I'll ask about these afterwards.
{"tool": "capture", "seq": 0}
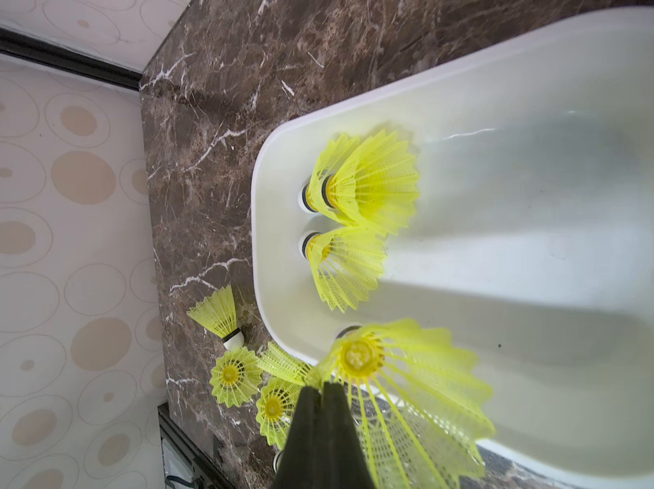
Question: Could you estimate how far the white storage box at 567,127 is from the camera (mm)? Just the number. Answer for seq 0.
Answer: 145

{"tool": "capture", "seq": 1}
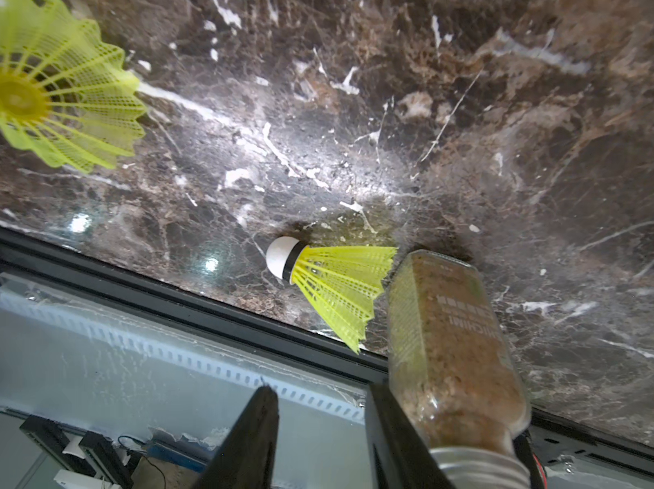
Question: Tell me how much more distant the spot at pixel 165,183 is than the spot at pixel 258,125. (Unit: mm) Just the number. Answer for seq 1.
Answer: 30

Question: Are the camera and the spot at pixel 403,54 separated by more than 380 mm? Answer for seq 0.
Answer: No

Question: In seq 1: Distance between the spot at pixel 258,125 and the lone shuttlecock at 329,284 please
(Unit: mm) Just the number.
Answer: 91

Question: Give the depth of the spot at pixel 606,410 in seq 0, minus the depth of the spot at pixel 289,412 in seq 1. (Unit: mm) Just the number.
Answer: -218

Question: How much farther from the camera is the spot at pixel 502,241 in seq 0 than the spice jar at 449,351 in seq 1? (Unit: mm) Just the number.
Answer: 43

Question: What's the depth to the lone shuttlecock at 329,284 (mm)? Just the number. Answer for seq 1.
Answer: 159

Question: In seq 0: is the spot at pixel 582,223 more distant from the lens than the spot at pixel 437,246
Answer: No

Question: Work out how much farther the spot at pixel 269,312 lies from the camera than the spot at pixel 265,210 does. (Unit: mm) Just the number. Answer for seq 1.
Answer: 63

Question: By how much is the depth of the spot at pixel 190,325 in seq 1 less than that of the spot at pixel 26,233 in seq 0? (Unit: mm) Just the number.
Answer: 237

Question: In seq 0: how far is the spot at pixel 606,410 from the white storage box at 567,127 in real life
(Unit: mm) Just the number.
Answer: 132

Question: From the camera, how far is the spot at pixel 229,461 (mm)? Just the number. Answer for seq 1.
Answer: 63

